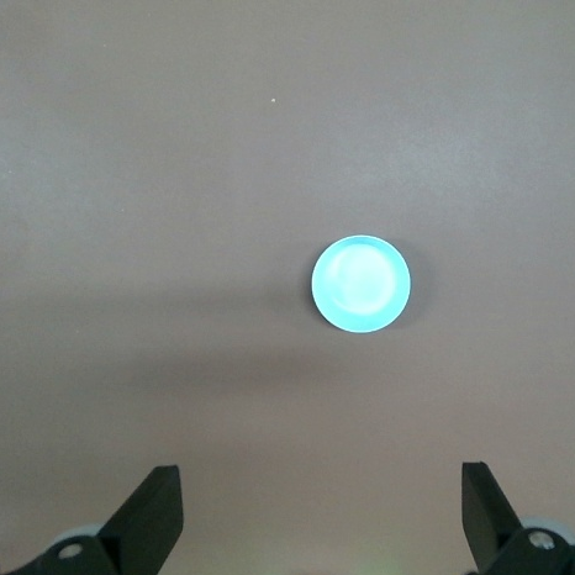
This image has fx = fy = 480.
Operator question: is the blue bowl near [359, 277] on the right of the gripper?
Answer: Yes.
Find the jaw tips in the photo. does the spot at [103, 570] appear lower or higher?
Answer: Lower.
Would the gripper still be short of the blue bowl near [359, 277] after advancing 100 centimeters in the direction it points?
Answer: No.
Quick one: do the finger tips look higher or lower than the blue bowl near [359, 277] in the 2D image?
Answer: Lower.
